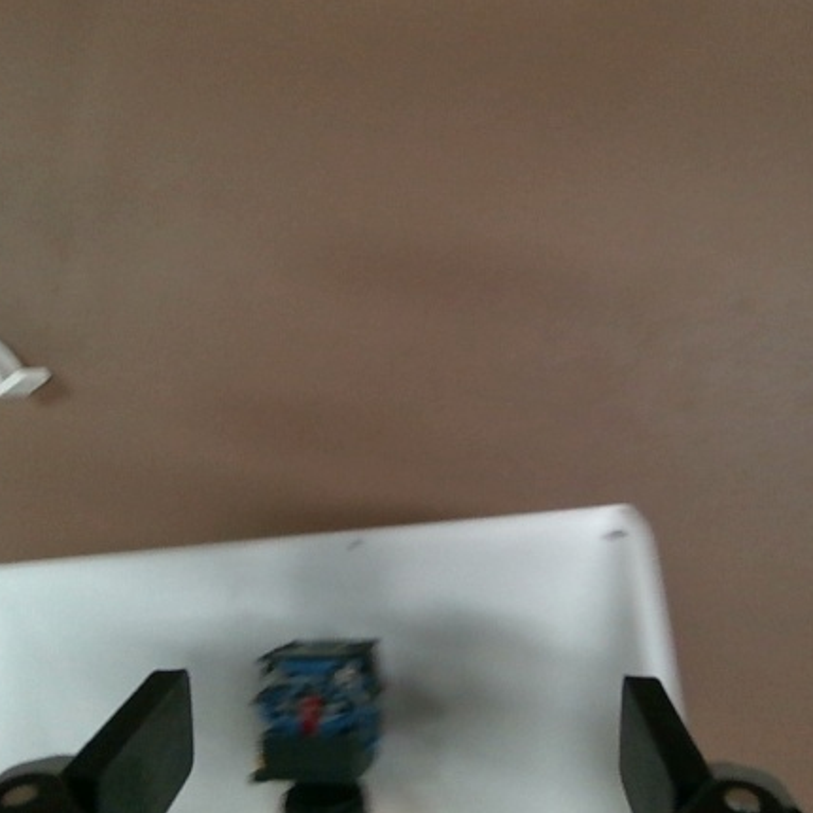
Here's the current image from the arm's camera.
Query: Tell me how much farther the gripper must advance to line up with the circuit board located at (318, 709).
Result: 78 mm
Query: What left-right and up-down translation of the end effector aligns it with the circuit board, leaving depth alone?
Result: left by 36 mm; down by 46 mm
